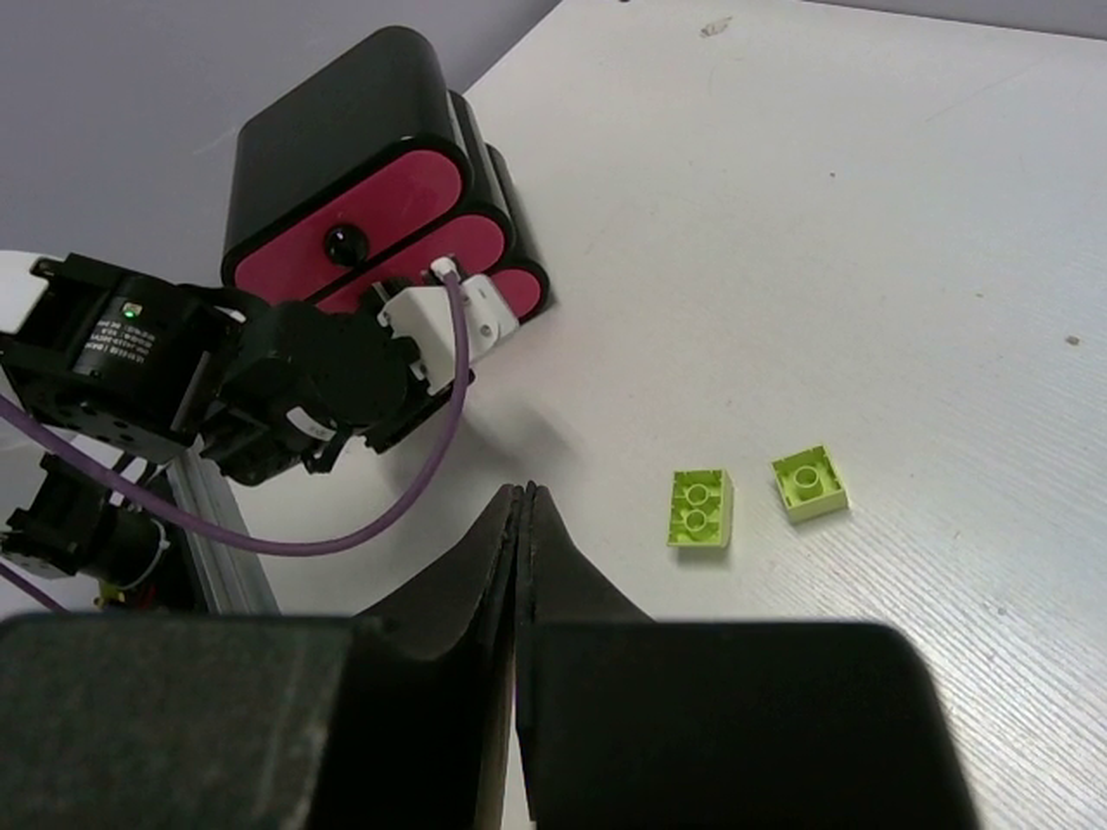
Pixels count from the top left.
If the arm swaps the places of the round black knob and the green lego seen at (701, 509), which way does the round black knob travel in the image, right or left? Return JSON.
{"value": "right"}
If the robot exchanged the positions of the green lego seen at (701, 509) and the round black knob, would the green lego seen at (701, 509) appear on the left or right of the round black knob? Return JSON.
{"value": "left"}
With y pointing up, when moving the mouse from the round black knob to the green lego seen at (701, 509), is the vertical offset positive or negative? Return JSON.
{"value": "negative"}
